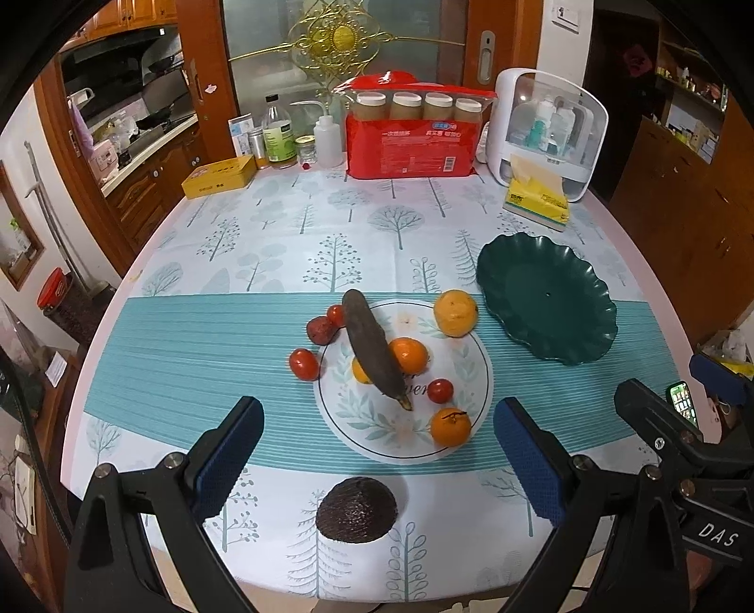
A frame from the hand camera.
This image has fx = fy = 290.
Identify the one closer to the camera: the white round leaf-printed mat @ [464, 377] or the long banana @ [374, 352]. The long banana
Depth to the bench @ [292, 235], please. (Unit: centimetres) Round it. Roughly 46 centimetres
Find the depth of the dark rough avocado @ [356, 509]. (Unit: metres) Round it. Roughly 0.19 metres
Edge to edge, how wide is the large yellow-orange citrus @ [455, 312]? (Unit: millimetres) Roughly 51 millimetres
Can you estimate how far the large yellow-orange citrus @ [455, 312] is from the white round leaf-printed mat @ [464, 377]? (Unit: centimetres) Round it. Roughly 7 centimetres
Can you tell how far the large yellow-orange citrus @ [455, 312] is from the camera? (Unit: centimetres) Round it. Roughly 31 centimetres
